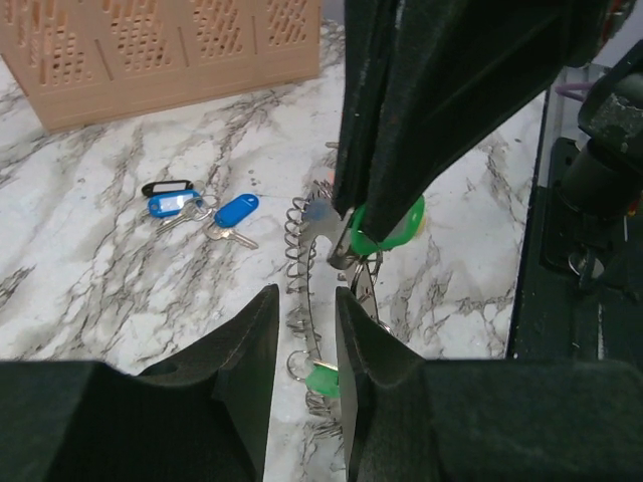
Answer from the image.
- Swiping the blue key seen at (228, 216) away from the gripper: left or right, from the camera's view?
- left
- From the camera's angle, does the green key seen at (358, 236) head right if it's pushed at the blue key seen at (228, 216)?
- no
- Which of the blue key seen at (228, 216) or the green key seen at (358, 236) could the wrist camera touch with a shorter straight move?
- the green key
